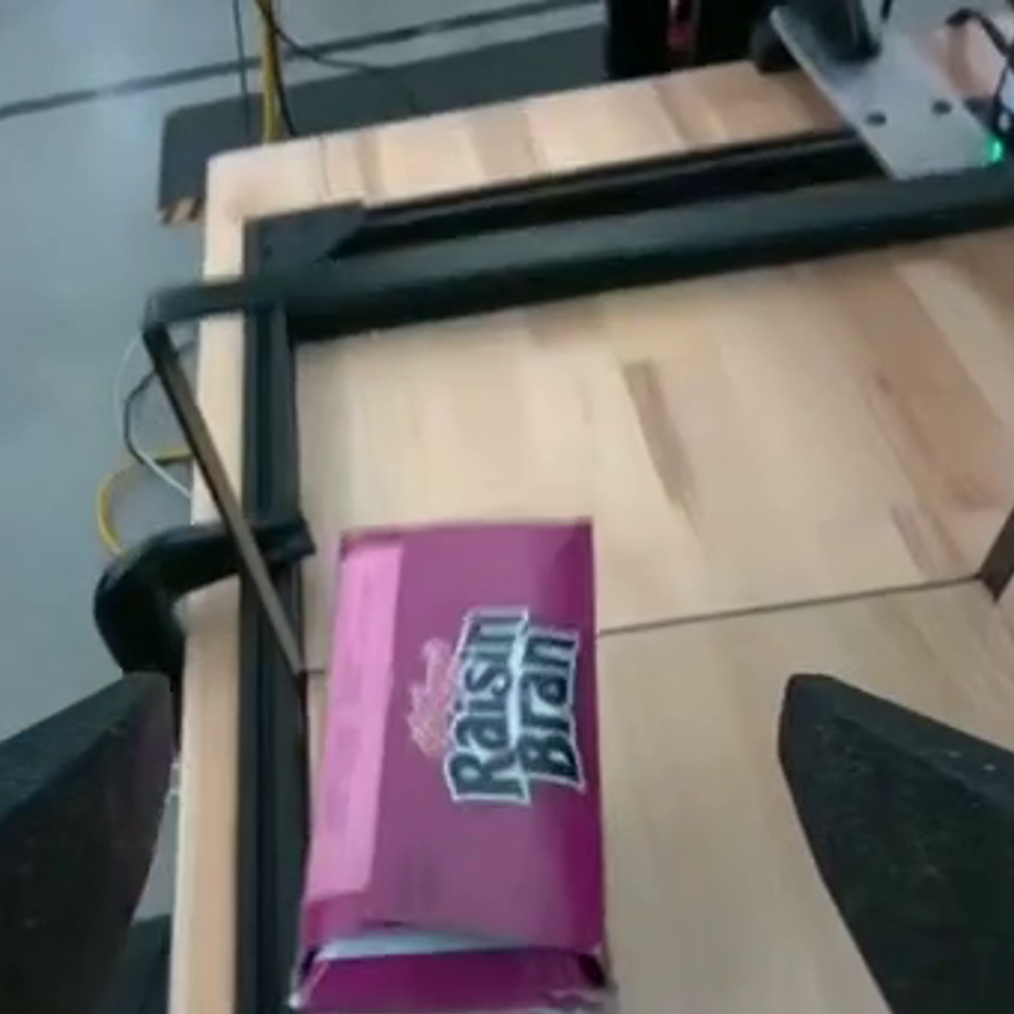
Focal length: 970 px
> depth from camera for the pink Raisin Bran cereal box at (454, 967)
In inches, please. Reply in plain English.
The pink Raisin Bran cereal box at (454, 967) lies at roughly 4.5 inches from the camera.
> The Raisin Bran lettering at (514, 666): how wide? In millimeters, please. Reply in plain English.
The Raisin Bran lettering at (514, 666) is roughly 16 millimeters across.
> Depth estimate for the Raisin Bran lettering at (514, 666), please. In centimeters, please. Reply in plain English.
The camera sees the Raisin Bran lettering at (514, 666) at a depth of 13.6 centimeters.
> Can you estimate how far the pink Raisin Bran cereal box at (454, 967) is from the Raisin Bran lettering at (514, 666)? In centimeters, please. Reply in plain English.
The straight-line distance between the Raisin Bran lettering at (514, 666) and the pink Raisin Bran cereal box at (454, 967) is 4.0 centimeters.
